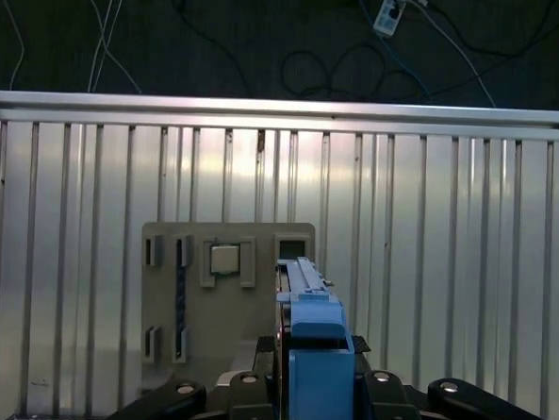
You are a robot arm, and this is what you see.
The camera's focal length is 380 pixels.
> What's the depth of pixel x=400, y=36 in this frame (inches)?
approx. 52.0 inches
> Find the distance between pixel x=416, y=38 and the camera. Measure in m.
approx. 1.320 meters
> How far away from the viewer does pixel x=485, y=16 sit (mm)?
approx. 1322 millimeters
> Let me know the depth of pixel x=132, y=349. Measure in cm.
approx. 45.5 centimeters
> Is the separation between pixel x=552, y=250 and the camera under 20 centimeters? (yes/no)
no
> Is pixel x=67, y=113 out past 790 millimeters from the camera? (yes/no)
no
